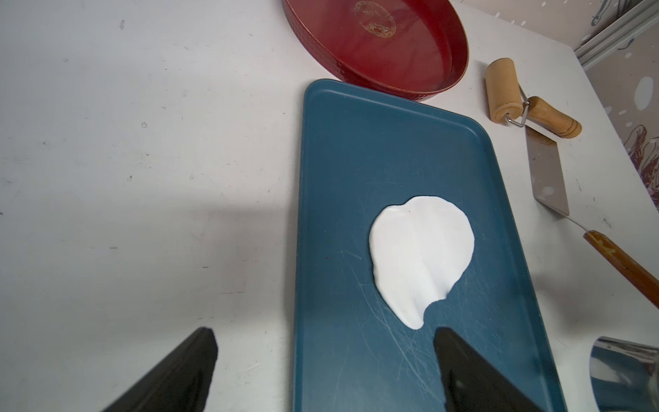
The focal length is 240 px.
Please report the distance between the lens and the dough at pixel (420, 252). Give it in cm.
23.9 centimeters
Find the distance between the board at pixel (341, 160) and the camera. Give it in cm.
25.0 centimeters
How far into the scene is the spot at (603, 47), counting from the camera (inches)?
22.5 inches
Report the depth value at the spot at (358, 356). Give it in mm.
192 millimeters
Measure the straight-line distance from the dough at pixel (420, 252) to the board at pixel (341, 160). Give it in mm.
119 millimeters
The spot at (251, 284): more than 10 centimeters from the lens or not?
yes
